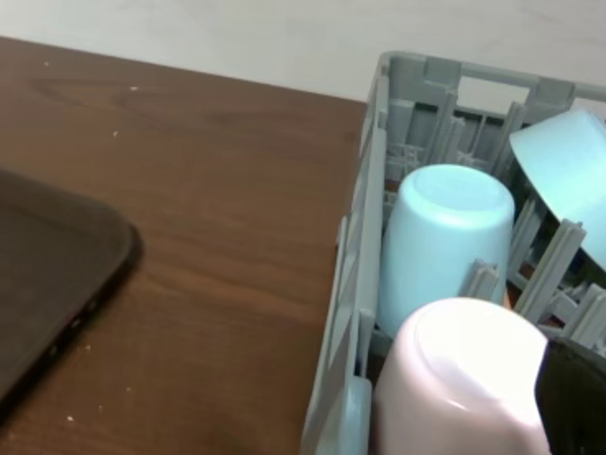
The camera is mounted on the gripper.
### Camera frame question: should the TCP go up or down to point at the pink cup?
down

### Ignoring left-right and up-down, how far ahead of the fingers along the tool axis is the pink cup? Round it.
0.05 m

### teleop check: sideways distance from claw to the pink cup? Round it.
right 0.06 m

